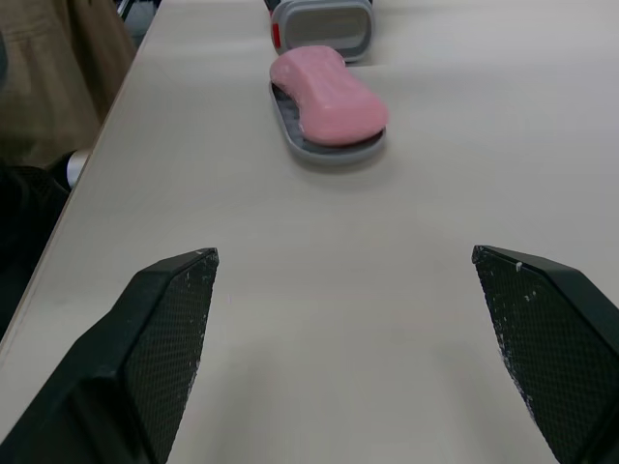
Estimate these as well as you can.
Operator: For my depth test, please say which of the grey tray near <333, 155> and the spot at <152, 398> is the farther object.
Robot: grey tray near <333, 155>
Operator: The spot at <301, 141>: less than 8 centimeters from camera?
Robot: No
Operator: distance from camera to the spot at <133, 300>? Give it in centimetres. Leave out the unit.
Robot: 6.7
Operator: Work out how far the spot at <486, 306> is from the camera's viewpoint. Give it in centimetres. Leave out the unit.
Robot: 11.3
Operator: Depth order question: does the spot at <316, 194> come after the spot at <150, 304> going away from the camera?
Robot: Yes
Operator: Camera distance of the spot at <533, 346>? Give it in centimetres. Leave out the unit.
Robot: 7.6
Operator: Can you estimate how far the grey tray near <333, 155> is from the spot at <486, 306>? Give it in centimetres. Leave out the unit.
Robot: 11.3
